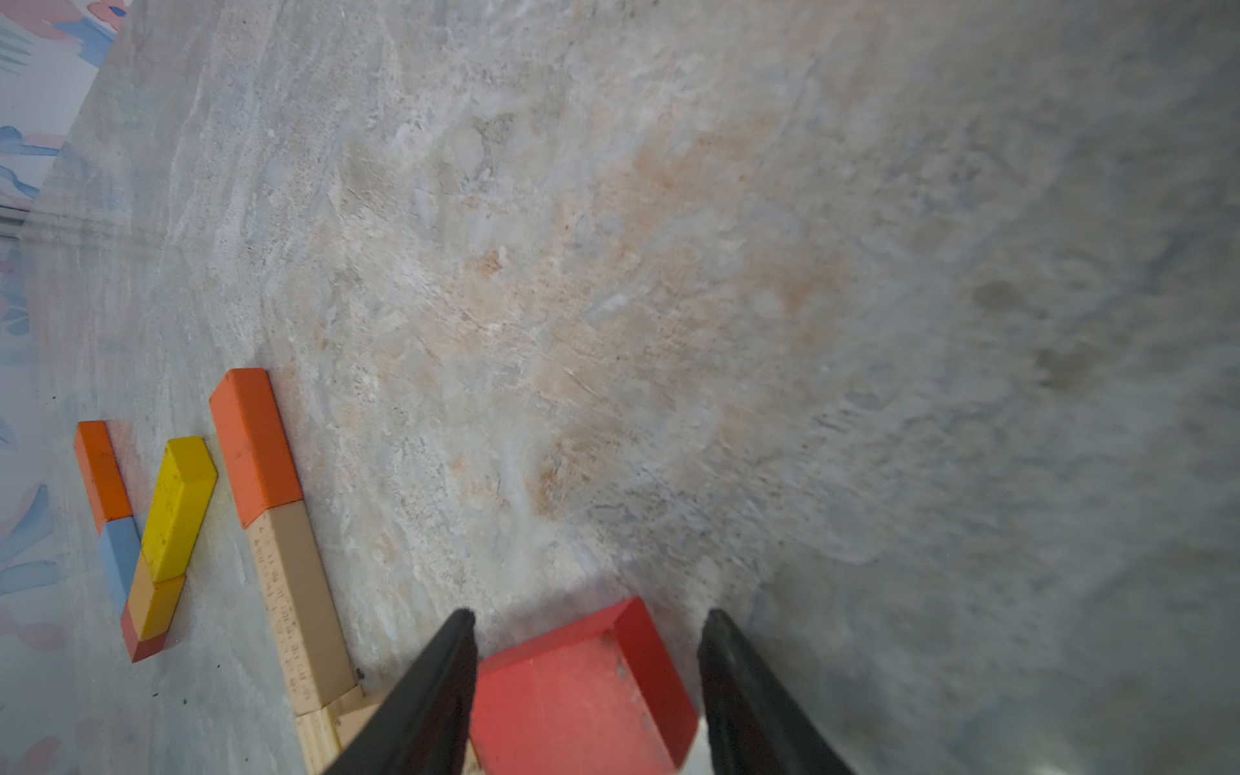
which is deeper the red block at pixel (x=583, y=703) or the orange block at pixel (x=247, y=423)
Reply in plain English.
Between the red block at pixel (x=583, y=703) and the orange block at pixel (x=247, y=423), the more distant from the lens is the orange block.

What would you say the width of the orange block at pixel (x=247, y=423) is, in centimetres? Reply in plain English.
The orange block at pixel (x=247, y=423) has a width of 2.9 cm.

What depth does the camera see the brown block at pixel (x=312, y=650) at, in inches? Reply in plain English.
The z-distance from the camera to the brown block at pixel (x=312, y=650) is 6.6 in.

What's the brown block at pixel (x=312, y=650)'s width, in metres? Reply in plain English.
The real-world width of the brown block at pixel (x=312, y=650) is close to 0.027 m.

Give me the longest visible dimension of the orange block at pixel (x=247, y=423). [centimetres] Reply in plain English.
From one end to the other, the orange block at pixel (x=247, y=423) is roughly 5.9 cm.

